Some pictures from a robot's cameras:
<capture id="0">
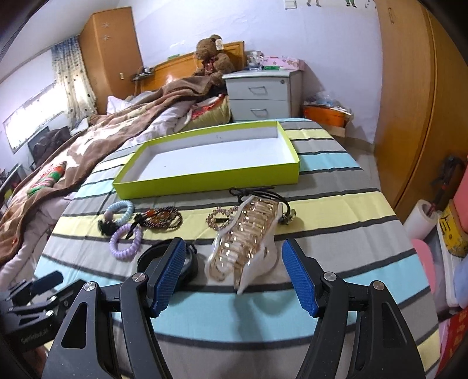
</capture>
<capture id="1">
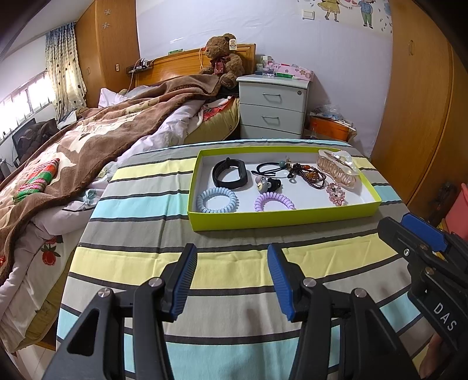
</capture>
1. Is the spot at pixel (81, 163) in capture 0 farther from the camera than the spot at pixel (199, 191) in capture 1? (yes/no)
yes
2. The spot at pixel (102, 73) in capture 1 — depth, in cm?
around 116.0 cm
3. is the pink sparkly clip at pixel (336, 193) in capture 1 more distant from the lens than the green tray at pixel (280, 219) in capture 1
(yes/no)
yes
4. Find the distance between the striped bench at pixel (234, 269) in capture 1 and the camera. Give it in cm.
around 18.3 cm
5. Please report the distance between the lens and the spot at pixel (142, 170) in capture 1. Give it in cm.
around 32.6 cm
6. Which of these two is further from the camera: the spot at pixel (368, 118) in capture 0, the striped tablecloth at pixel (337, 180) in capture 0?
the spot at pixel (368, 118) in capture 0
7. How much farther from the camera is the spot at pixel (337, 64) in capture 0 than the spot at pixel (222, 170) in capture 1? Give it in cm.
54.9 cm
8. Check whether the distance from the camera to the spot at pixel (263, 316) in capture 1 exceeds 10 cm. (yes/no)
yes
